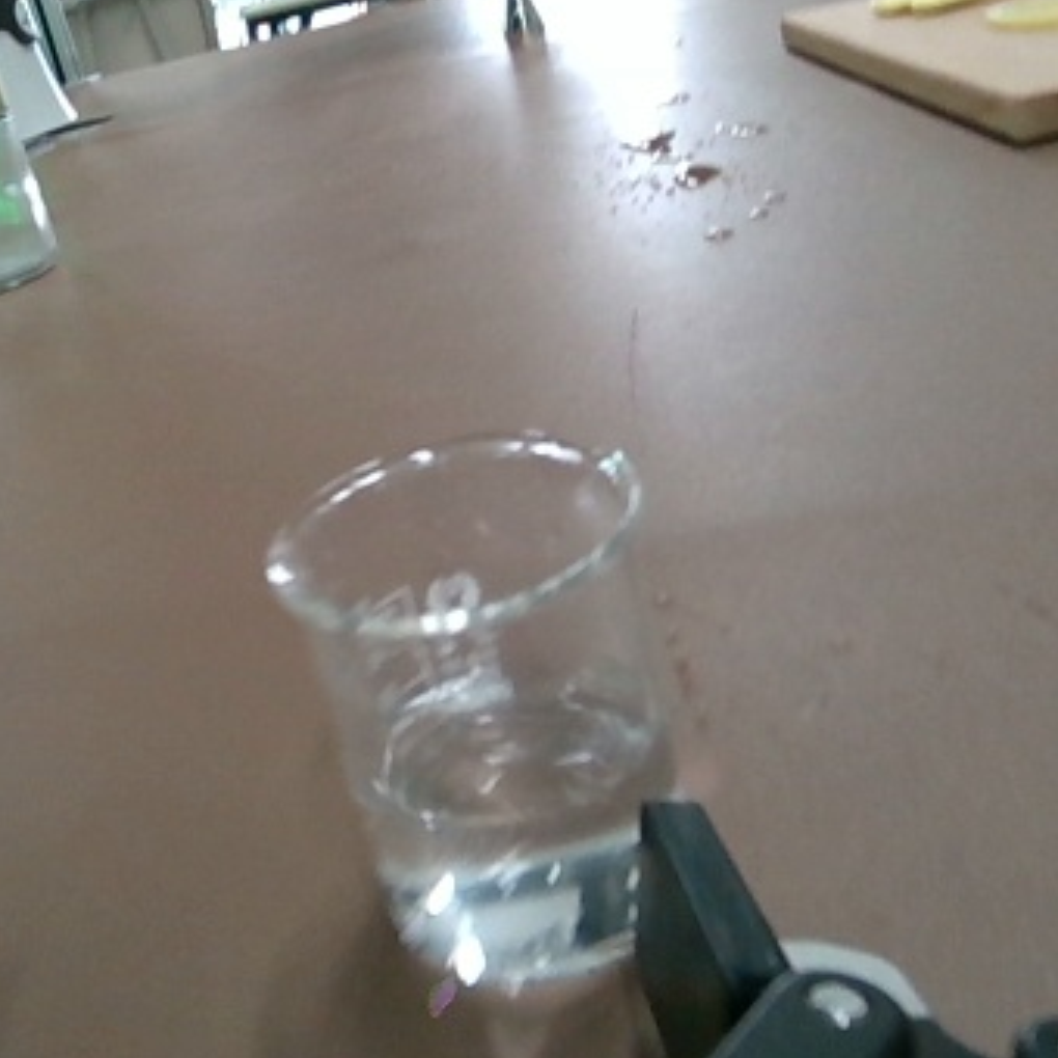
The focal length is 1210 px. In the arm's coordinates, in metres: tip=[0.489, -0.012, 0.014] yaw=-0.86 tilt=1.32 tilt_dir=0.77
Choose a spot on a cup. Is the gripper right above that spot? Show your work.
Cup: at (452, 574)
Spot straight below the gripper: (338, 942)
Gap right in the image ≈ 0.024 m
Gap up in the image ≈ 0.090 m
Image right, in the arm's axes = (cos(yaw), sin(yaw)) = (cos(-0.86), sin(-0.86)) = (0.652, -0.758)
Image up, in the arm's axes = (-sin(yaw), cos(yaw)) = (0.758, 0.652)
Move = gap right × image right + gap up × image up = 0.024 × (0.652, -0.758) + 0.090 × (0.758, 0.652) = (0.084, 0.040) m
New position = tip + move = (0.489, -0.012) + (0.084, 0.040) = (0.573, 0.028) m
Length of the move = √(0.084² + 0.040²) = 0.093 m
Lined up (within 0.02 m)? 0.093 ≥ 0.02, so no
